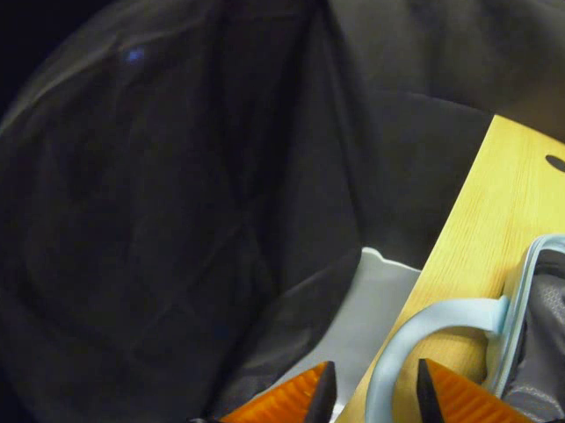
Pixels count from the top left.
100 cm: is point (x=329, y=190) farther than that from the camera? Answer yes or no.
No.

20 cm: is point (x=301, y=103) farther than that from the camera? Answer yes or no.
Yes.

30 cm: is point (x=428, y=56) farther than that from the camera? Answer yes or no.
Yes.

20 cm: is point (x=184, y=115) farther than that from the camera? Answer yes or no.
Yes.

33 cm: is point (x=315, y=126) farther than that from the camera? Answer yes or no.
Yes.

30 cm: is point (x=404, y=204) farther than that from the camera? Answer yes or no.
Yes.

